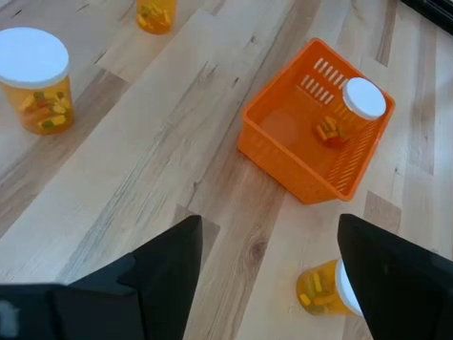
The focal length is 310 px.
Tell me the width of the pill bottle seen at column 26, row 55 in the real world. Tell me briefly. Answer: That'd be about 47 millimeters.
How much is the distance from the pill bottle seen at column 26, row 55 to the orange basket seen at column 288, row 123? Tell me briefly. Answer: About 235 millimeters apart.
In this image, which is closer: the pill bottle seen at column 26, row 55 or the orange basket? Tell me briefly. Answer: Looks like the pill bottle.
